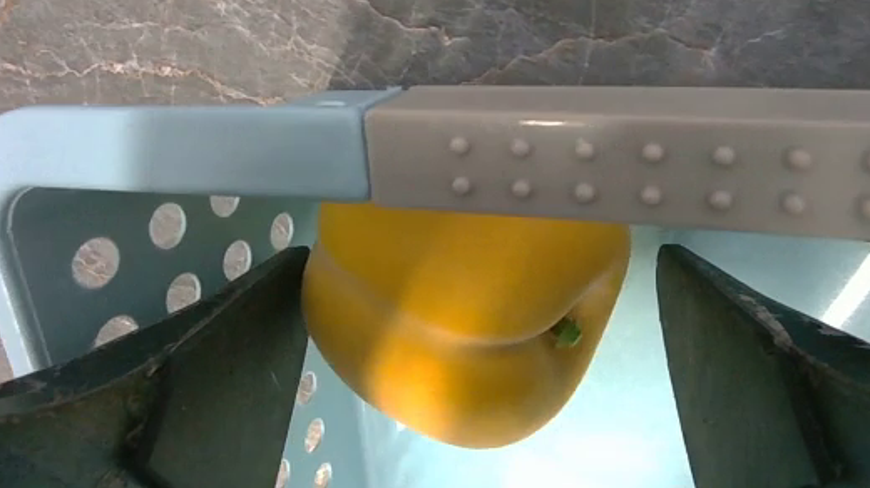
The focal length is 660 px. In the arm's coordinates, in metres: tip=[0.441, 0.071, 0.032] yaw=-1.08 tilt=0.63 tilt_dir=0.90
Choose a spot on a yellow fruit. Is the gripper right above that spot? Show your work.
Yellow fruit: pixel (450, 336)
Going straight down, the gripper lands at: (481, 260)
Gap right in the image ≈ 0.008 m, after correcting for the viewing angle (in raw pixels, the point is left of the landing spot)
Gap up in the image ≈ 0.007 m, after correcting for the viewing angle (in raw pixels, the point is below the landing spot)
Image right, in the arm's axes = (cos(yaw), sin(yaw)) = (cos(-1.08), sin(-1.08)) = (0.471, -0.882)
Image up, in the arm's axes = (-sin(yaw), cos(yaw)) = (0.882, 0.471)
Move = gap right × image right + gap up × image up = 0.008 × (0.471, -0.882) + 0.007 × (0.882, 0.471) = (0.010, -0.004) m
Target = tip + move = (0.441, 0.071) + (0.010, -0.004) = (0.451, 0.067) m
Length of the move = √(0.010² + (-0.004)²) = 0.011 m
Lined up (within 0.02 m)? 0.011 < 0.02, so yes
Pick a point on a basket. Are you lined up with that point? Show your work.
Basket: pixel (166, 149)
Going straight down, the gripper lands at: (481, 260)
Gap right in the image ≈ -0.016 m
Gap up in the image ≈ 0.044 m
Image right, in the arm's axes = (cos(yaw), sin(yaw)) = (cos(-1.08), sin(-1.08)) = (0.471, -0.882)
Image up, in the arm's axes = (-sin(yaw), cos(yaw)) = (0.882, 0.471)
Move = gap right × image right + gap up × image up = -0.016 × (0.471, -0.882) + 0.044 × (0.882, 0.471) = (0.031, 0.035) m
Target = tip + move = (0.441, 0.071) + (0.031, 0.035) = (0.472, 0.106) m
Length of the move = √(0.031² + 0.035²) = 0.047 m
Lined up (within 0.02 m)? 0.047 ≥ 0.02, so no
